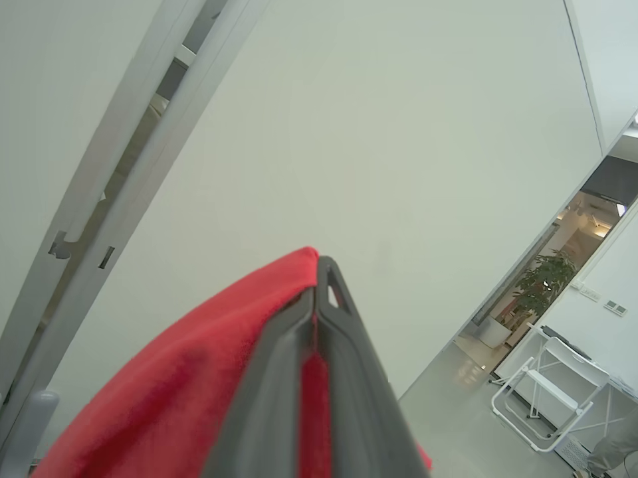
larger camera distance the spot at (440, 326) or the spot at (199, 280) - the spot at (440, 326)
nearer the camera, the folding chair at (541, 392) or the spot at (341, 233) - the spot at (341, 233)
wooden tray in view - 0
